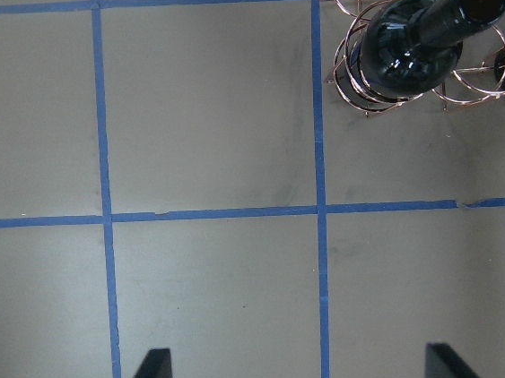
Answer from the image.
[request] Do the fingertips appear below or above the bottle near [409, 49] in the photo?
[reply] below
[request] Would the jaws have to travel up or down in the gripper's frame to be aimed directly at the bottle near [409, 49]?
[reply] up
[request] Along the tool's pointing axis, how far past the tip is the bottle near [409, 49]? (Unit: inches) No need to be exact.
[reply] ~5 in
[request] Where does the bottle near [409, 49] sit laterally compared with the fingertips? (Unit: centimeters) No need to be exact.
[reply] right by 9 cm
